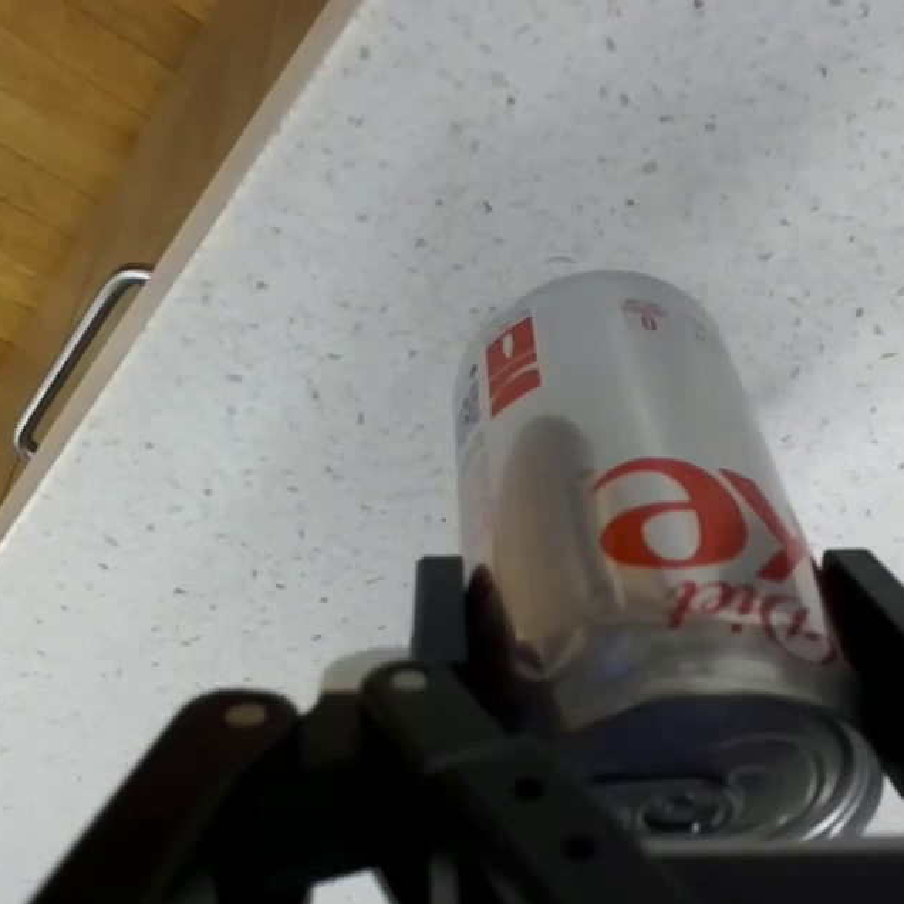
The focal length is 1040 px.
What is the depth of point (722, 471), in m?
0.155
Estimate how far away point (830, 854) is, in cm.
9.7
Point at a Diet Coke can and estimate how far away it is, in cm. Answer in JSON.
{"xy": [677, 673], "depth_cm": 12.9}
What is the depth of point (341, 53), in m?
0.189
